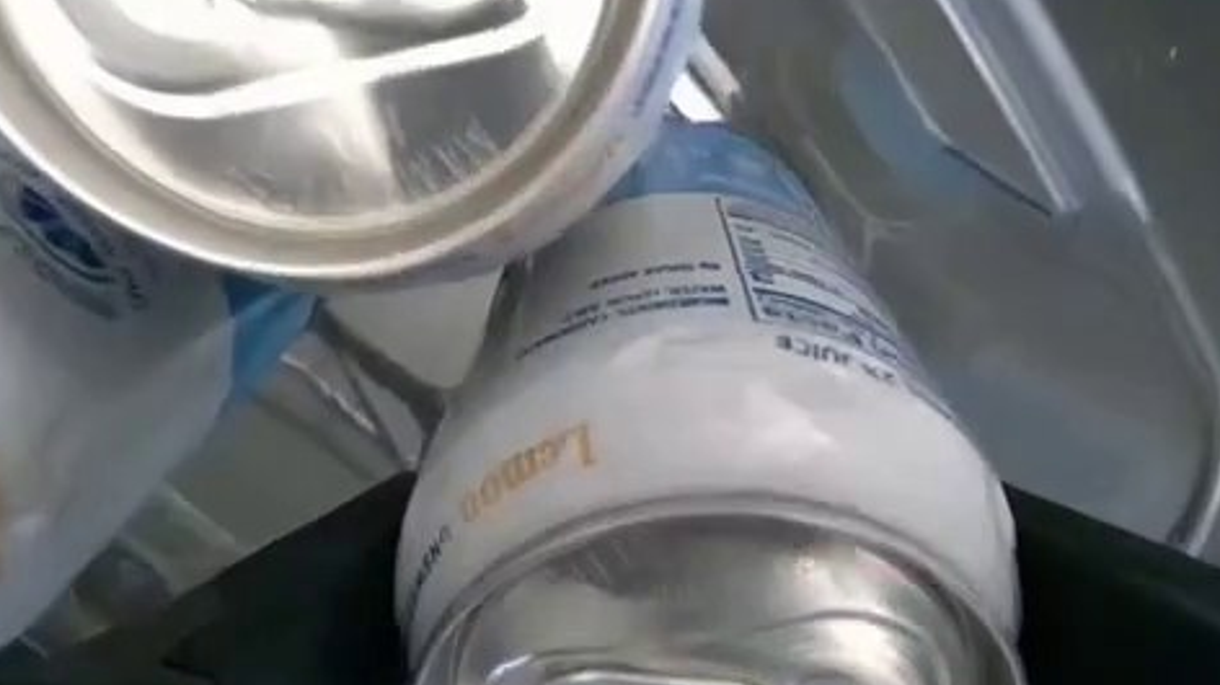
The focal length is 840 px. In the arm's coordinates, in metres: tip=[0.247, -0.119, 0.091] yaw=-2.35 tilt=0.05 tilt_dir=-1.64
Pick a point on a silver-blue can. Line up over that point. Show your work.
Silver-blue can: at (712, 655)
Where the gripper would land: (690, 498)
Gap right in the picture: about -0.003 m
Gap up in the picture: about 0.004 m
Picture right, in the arm's axes = (cos(yaw), sin(yaw)) = (cos(-2.35), sin(-2.35)) = (-0.703, -0.711)
Picture up, in the arm's axes = (-sin(yaw), cos(yaw)) = (0.711, -0.703)
Move = gap right * picture right + gap up * picture up = -0.003 * (-0.703, -0.711) + 0.004 * (0.711, -0.703) = (0.005, -0.001) m
Goal = tip + move = (0.247, -0.119) + (0.005, -0.001) = (0.252, -0.120) m
Distance to move = sqrt(0.005^2 + (-0.001)^2) = 0.005 m
Lined up to begin with (within 0.02 m)? 0.005 < 0.02, so yes
